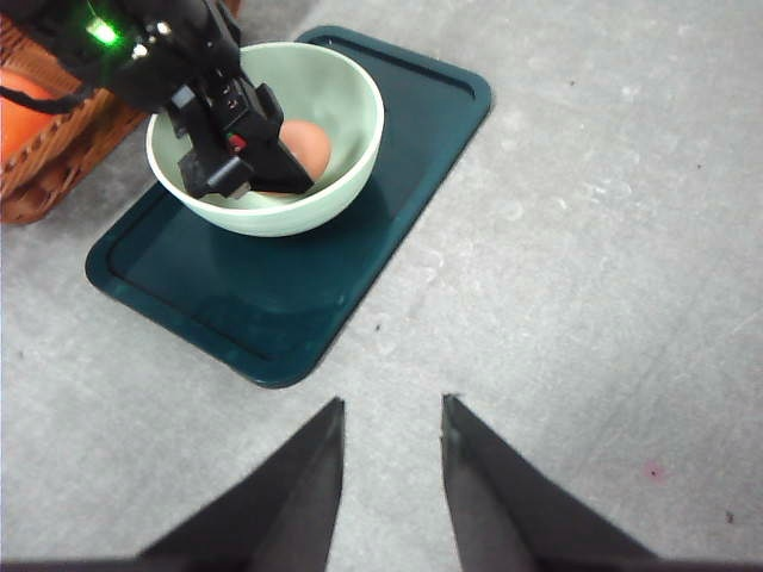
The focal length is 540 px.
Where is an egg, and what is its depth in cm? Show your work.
Location: (304, 148)
Endpoints: (290, 121), (326, 164)
Span in the image = sqrt((326 - 290)^2 + (164 - 121)^2) = 56 px
Actual span: about 3.3 cm
Depth = focal length * actual span / span in the image = 540 * 3.3 / 56 = 31.8 cm
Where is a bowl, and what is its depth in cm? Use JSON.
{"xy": [341, 103], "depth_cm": 34.1}
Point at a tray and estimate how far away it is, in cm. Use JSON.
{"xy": [291, 277], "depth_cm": 32.4}
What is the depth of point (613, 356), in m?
0.297
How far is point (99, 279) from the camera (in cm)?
32.4
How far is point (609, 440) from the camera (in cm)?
27.6
